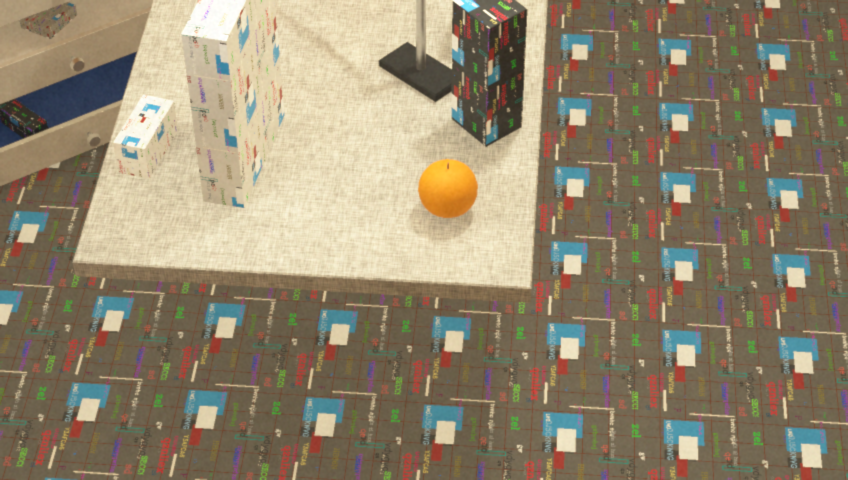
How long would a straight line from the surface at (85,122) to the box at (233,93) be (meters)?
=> 1.37 m
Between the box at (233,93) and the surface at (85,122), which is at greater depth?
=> the surface at (85,122)
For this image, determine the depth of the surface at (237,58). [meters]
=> 2.20 m
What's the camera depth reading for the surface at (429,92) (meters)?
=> 2.48 m
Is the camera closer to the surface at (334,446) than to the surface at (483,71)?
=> no
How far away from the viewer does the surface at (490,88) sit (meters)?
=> 2.35 m
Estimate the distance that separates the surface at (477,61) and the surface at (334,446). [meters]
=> 0.94 m
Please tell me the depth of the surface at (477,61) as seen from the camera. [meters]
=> 2.33 m
